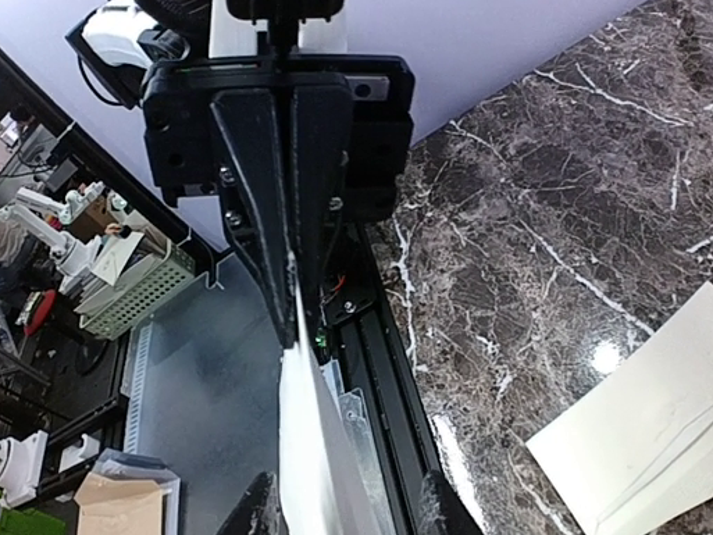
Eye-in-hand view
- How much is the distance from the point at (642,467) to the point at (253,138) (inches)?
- About 14 inches
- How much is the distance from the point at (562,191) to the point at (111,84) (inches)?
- About 20 inches
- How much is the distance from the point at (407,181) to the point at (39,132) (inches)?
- About 27 inches
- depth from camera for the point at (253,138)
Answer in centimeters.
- About 14 centimeters
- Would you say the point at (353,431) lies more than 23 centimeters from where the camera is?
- Yep
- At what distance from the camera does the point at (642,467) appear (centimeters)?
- About 30 centimeters
